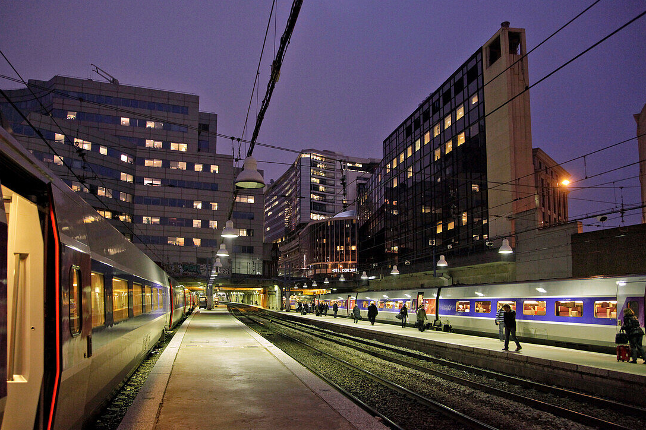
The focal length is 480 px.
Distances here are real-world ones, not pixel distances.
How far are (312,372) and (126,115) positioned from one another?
76529mm

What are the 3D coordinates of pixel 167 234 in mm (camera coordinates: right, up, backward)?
(-24794, -3081, -77266)

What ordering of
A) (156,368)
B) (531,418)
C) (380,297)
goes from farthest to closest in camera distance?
1. (380,297)
2. (156,368)
3. (531,418)

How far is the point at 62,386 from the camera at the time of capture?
208 inches

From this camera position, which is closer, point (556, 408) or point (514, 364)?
point (556, 408)

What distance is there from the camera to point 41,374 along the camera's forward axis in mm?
4833

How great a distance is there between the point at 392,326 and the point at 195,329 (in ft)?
41.6

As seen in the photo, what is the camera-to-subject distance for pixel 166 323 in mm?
26643

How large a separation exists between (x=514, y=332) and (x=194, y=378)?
1073 cm

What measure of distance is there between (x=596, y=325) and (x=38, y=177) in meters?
18.4

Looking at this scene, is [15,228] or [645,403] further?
[645,403]

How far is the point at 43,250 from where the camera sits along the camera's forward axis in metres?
5.06

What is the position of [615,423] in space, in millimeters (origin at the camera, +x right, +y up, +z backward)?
(5554, -3957, -9204)

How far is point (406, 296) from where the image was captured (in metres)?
33.9

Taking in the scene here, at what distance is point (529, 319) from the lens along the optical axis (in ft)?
68.6

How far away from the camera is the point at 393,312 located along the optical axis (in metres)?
36.0

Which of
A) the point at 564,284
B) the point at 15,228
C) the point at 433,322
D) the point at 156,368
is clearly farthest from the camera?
the point at 433,322

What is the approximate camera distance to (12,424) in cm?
431

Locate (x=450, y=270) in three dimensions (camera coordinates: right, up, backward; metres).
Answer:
(11.48, -4.99, -43.55)

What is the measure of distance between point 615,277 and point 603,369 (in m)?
6.19

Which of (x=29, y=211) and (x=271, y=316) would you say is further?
(x=271, y=316)

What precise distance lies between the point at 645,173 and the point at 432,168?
24.1 m

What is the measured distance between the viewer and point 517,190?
144 feet
